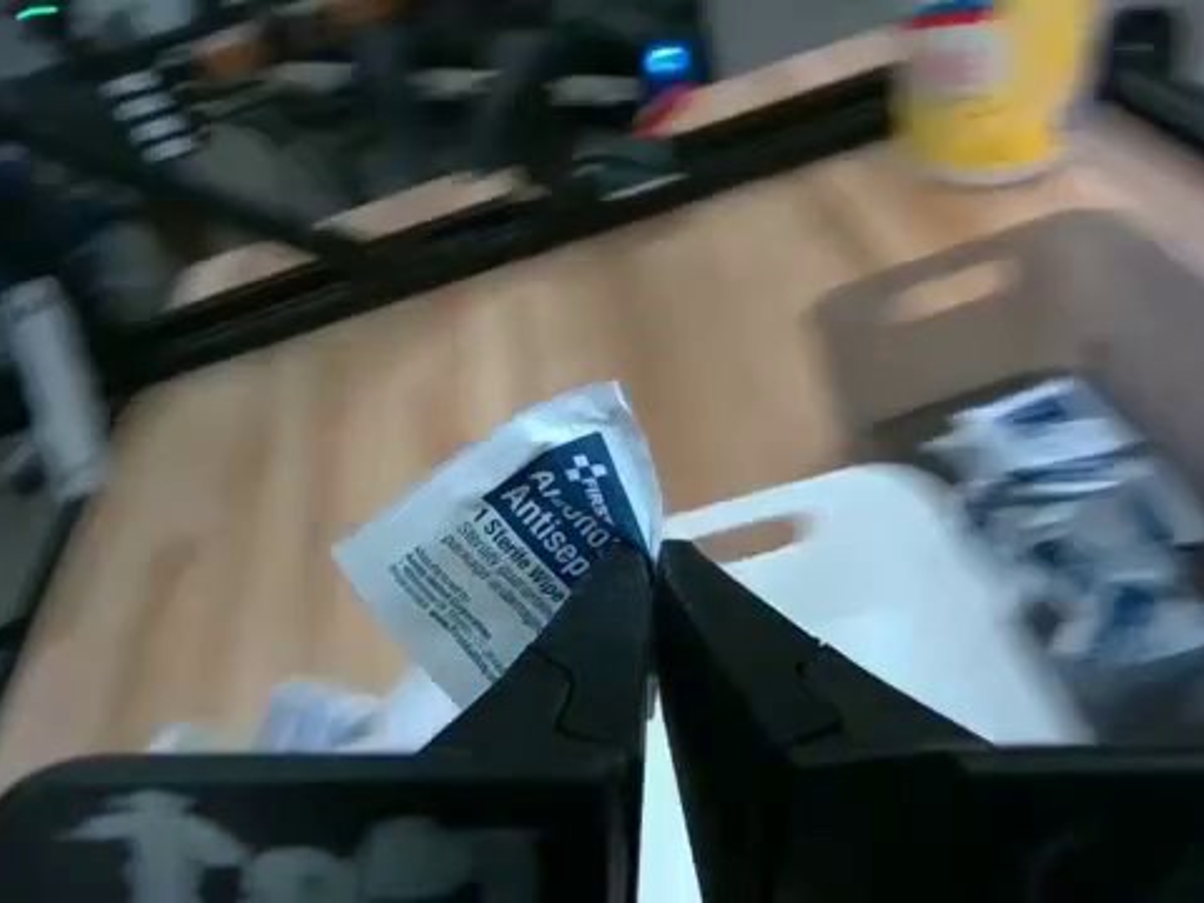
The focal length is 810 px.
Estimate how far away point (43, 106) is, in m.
0.522
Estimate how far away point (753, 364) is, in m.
0.463
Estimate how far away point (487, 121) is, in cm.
37.5
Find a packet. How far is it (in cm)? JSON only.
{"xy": [472, 555], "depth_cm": 11.9}
